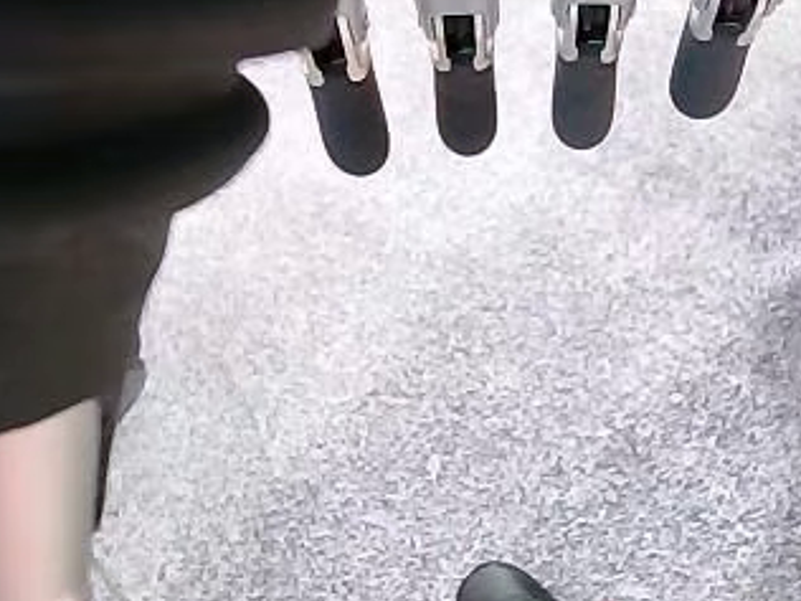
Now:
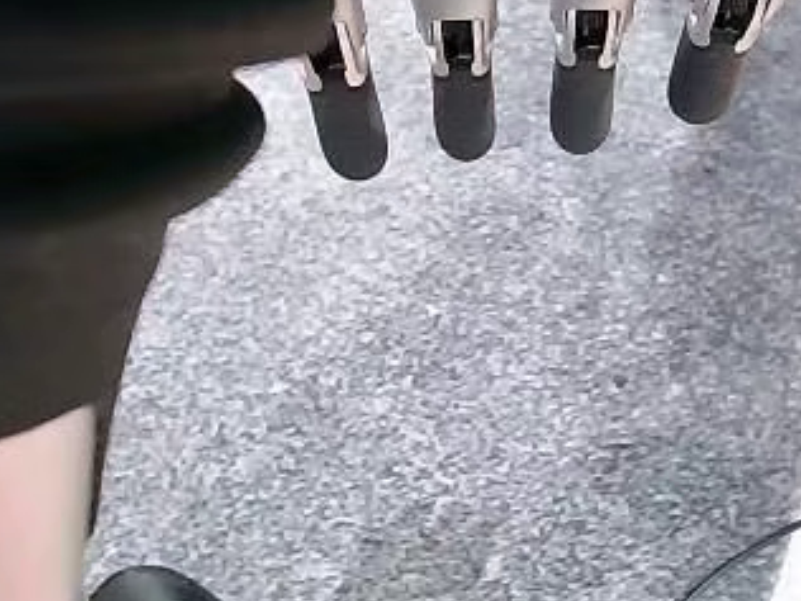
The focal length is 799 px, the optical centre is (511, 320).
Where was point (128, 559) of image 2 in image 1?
[489, 555]
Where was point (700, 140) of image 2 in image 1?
out of view
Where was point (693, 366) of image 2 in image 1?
out of view
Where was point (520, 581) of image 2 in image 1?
out of view
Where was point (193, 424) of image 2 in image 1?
[540, 456]
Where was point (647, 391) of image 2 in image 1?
out of view
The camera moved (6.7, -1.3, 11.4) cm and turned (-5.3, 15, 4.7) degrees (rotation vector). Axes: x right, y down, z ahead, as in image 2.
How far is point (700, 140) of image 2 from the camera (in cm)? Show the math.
In image 1: out of view, so can't triangulate
Estimated depth ≈ 67.4 cm
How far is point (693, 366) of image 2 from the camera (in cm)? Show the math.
In image 1: out of view, so can't triangulate
Estimated depth ≈ 60.0 cm
